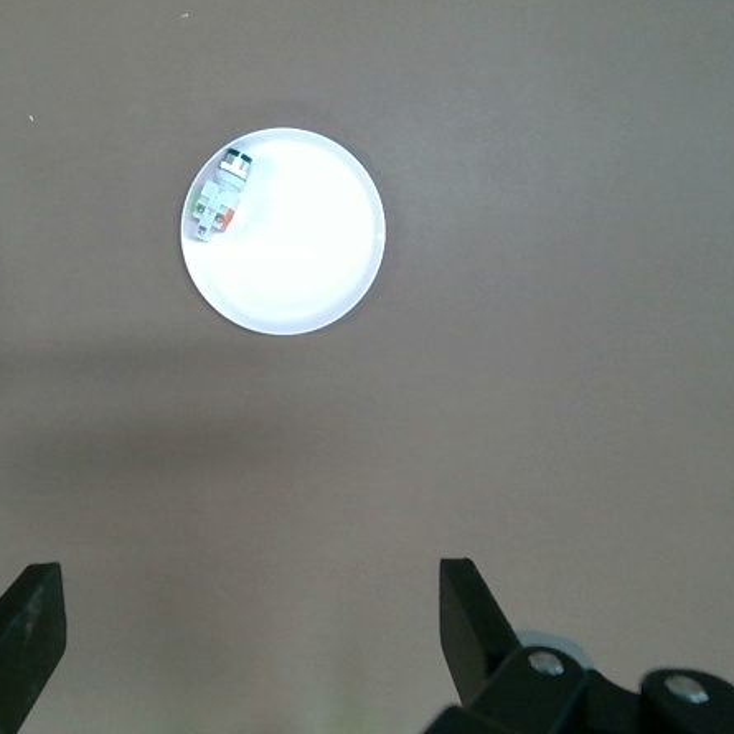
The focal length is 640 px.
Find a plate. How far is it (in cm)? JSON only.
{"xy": [292, 264], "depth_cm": 59.2}
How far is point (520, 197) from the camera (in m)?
0.584
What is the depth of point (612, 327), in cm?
60.0
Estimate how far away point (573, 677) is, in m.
0.100
